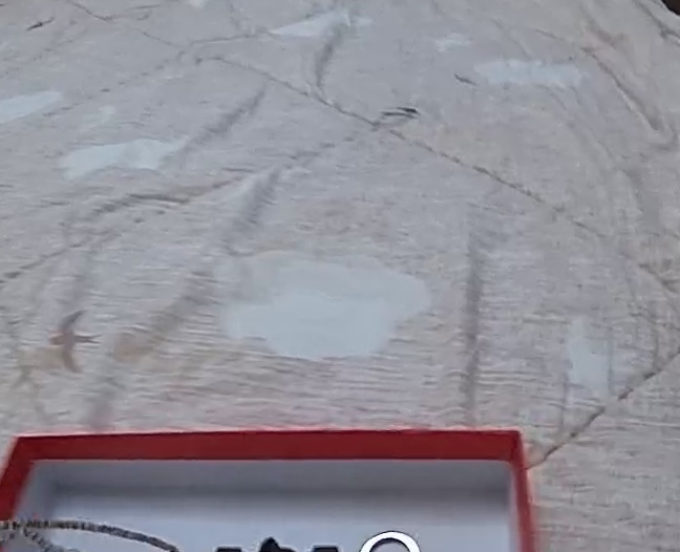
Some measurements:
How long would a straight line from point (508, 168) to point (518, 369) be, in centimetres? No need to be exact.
roughly 18 cm
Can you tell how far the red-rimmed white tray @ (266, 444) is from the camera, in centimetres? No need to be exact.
roughly 22 cm
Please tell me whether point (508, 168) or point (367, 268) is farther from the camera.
point (508, 168)
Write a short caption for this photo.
An open red-edged box rests on a pale, creased quilted cover.
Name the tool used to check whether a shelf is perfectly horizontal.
A spirit level
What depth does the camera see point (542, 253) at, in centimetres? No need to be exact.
roughly 33 cm
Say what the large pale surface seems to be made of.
Quilted fabric
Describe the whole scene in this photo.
A pale, wrinkled fabric with stitched lines and light blotches fills most of the view. At the bottom is part of an open box with a red rim and a whitish interior. Some dark shapes, a white ring-like shape and a thin, cord-like or chain-like strand are partly visible there.
